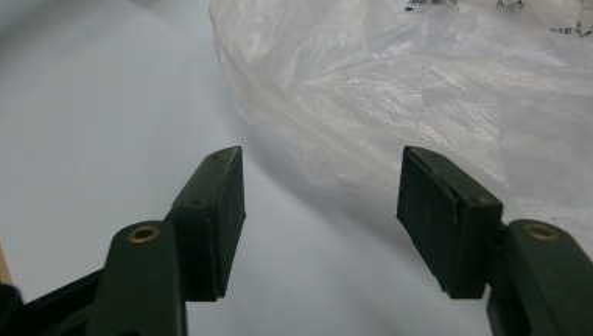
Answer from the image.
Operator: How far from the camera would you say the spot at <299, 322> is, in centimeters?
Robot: Roughly 15.2cm from the viewpoint.
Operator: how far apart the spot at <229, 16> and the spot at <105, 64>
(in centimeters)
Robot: I'd say 15.1cm.
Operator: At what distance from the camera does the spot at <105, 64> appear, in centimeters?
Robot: 28.9cm or so.
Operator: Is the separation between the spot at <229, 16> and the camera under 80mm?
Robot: no
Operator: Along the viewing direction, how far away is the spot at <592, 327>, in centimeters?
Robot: I'd estimate 4.8cm.
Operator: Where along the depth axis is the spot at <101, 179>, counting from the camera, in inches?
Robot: 8.8in or so.
